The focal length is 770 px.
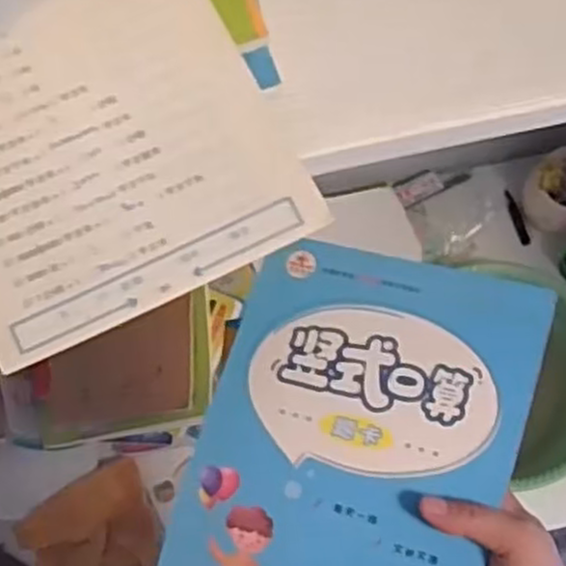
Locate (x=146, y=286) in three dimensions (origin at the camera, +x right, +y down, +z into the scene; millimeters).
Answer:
(-63, 4, 366)

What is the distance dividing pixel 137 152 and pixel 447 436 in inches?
8.35

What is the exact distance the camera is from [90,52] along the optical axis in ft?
1.371

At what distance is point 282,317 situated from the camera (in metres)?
0.442

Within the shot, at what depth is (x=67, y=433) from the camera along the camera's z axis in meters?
0.877

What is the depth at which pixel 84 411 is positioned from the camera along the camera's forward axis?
878mm

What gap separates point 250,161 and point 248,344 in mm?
102

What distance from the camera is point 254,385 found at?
0.425 metres

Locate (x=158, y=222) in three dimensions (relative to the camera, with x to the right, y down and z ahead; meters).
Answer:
(-0.058, -0.026, 0.382)

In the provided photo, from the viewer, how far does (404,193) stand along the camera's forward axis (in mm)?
1079

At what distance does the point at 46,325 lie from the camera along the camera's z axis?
1.182ft

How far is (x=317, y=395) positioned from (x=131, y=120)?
0.167 meters

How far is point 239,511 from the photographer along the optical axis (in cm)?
39.8

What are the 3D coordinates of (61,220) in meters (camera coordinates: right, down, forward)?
(-0.105, -0.027, 0.385)

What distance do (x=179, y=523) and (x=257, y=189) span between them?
0.585 ft

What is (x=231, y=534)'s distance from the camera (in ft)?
1.290
